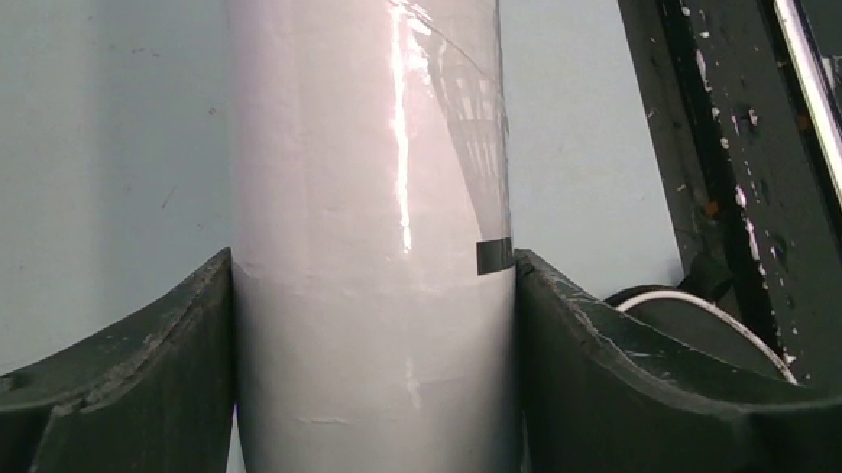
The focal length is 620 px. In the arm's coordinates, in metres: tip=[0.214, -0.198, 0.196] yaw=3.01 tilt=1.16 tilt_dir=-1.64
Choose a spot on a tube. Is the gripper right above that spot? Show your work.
Tube: pixel (369, 128)
Going straight down, the gripper lands at: (381, 262)
Gap right in the picture ≈ 0.006 m
Gap up in the picture ≈ 0.016 m
Picture right, in the arm's axes = (cos(yaw), sin(yaw)) = (cos(3.01), sin(3.01)) = (-0.991, 0.131)
Picture up, in the arm's axes = (-sin(yaw), cos(yaw)) = (-0.131, -0.991)
Move = gap right × picture right + gap up × picture up = 0.006 × (-0.991, 0.131) + 0.016 × (-0.131, -0.991) = (-0.008, -0.015) m
New position = tip + move = (0.214, -0.198) + (-0.008, -0.015) = (0.206, -0.213) m
Length of the move = √((-0.008)² + (-0.015)²) = 0.017 m
Lined up (within 0.02 m)? 0.017 < 0.02, so yes
